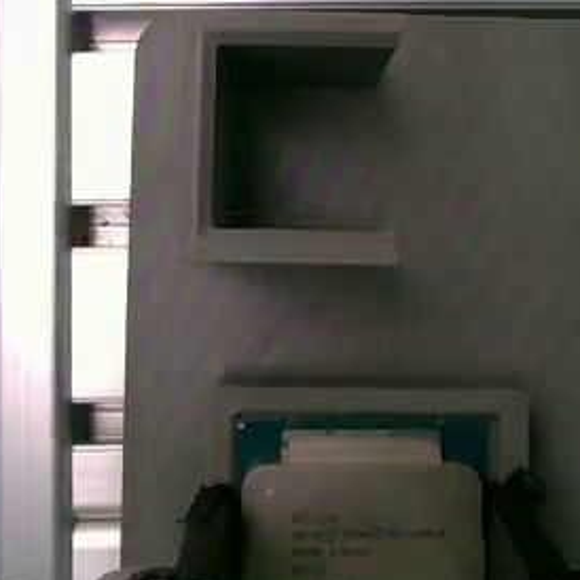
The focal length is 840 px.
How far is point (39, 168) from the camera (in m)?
0.172
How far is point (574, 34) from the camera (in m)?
0.169
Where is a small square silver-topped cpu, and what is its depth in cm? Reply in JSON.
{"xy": [363, 564], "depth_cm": 14.4}
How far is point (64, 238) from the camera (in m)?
0.172
